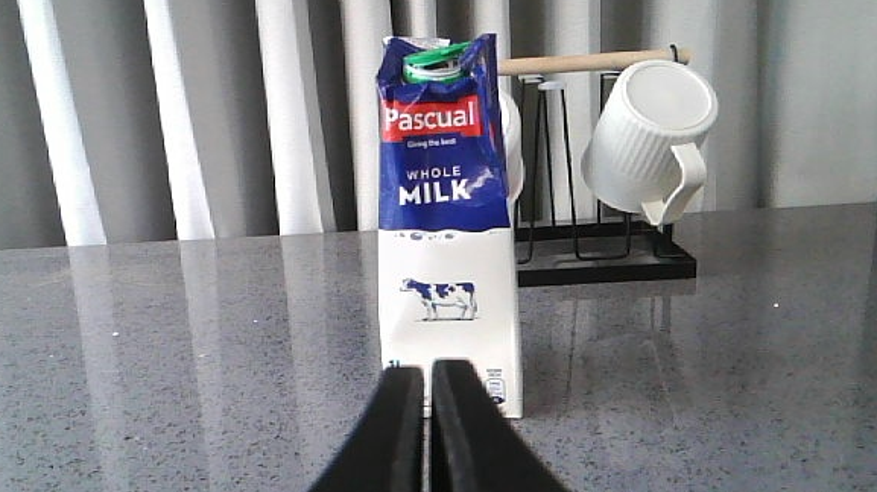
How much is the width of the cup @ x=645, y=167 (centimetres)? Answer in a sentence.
The span of the cup @ x=645, y=167 from edge to edge is 8.2 centimetres.
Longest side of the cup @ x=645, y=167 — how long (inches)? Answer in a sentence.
The overall length of the cup @ x=645, y=167 works out to 4.7 inches.
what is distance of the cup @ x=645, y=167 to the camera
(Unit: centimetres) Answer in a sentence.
The cup @ x=645, y=167 appears at a camera distance of 56.1 centimetres.
